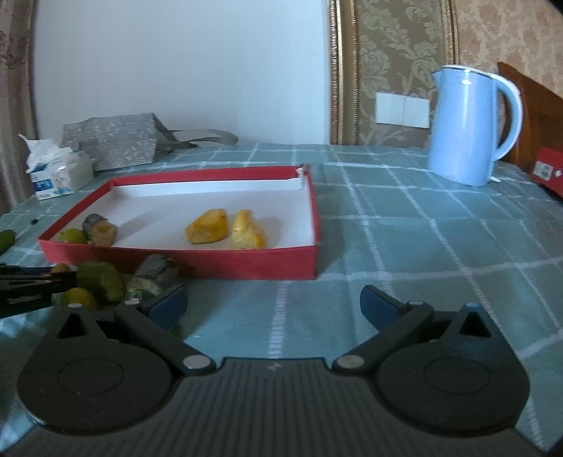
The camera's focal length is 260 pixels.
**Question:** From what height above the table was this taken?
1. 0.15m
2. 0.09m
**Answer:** 1

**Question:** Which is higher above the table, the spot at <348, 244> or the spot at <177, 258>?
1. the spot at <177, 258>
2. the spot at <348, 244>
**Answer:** 1

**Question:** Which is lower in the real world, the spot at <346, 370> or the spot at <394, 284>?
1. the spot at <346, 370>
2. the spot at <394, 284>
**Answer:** 2

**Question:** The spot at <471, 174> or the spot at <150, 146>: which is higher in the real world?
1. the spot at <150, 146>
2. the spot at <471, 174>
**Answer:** 1

